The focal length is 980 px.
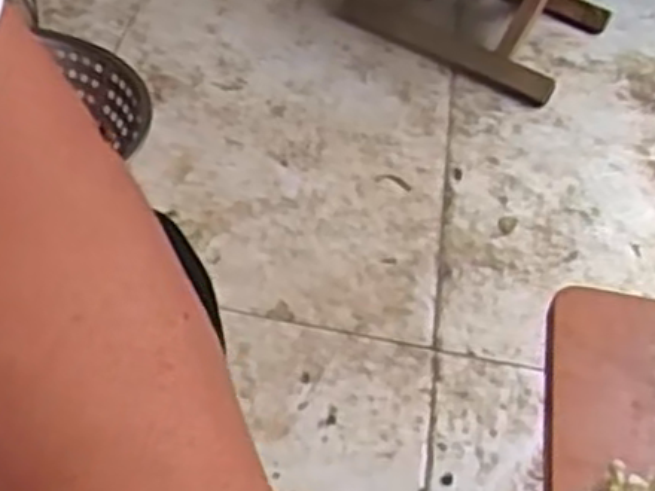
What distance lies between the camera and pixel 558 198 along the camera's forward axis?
102.2 centimetres

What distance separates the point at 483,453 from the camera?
814mm

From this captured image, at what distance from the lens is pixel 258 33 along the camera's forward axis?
45.89 inches

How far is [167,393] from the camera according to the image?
216mm

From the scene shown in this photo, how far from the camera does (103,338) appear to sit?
0.708 ft

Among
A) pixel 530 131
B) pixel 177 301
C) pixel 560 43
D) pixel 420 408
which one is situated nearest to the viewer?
pixel 177 301

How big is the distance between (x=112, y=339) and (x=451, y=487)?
615mm

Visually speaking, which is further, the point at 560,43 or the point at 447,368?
the point at 560,43

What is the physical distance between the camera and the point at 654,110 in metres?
1.13

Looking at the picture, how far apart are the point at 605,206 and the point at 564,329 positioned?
1.538 ft

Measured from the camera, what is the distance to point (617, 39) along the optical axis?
1210 mm

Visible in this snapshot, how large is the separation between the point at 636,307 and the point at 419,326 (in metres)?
0.32

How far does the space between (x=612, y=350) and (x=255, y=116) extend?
57.9cm

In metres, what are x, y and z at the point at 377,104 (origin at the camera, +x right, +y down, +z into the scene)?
(0.055, -0.157, 1.083)

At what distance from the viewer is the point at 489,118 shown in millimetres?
1092

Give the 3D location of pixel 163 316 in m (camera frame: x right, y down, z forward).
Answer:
(-0.039, 0.016, 0.228)

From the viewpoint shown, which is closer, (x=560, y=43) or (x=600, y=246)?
(x=600, y=246)

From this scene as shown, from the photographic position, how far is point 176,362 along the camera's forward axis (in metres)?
0.22

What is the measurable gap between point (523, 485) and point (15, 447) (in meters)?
0.65

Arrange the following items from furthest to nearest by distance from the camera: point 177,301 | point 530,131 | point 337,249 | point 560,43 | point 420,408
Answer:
point 560,43 → point 530,131 → point 337,249 → point 420,408 → point 177,301

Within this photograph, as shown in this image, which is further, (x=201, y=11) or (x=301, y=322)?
(x=201, y=11)

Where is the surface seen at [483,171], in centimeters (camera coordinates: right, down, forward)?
(16.3, -7.8, 103.1)
